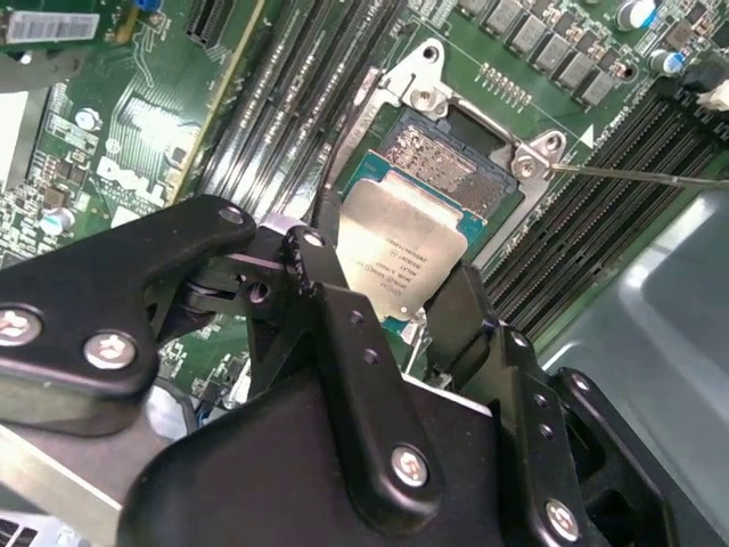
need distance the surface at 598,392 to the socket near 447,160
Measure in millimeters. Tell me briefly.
The socket near 447,160 lies at a distance from the surface at 598,392 of about 96 mm.

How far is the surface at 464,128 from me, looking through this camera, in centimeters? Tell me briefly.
The surface at 464,128 appears at a camera distance of 17 cm.

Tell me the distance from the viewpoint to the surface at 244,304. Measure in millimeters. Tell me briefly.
The surface at 244,304 is at a depth of 105 mm.

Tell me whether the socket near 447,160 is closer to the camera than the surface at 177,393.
Yep.

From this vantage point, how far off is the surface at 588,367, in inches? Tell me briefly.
The camera sees the surface at 588,367 at a depth of 7 in.

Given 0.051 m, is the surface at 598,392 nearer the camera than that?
Nope.

